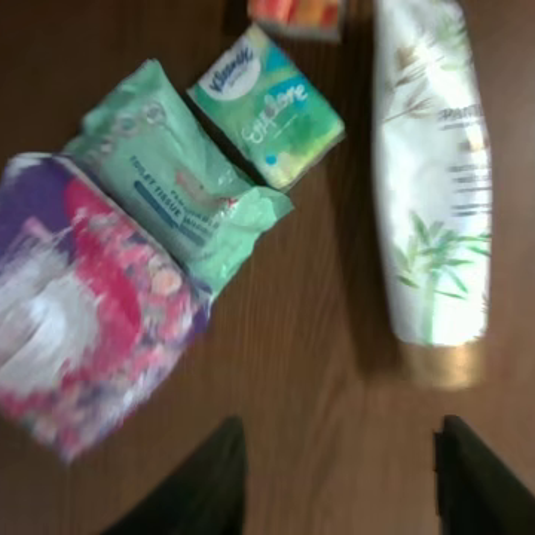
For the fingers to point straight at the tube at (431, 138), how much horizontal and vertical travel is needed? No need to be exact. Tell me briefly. Shift 5 centimeters right and 3 centimeters up.
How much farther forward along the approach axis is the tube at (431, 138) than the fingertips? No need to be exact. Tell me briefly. Around 18 centimeters to go.
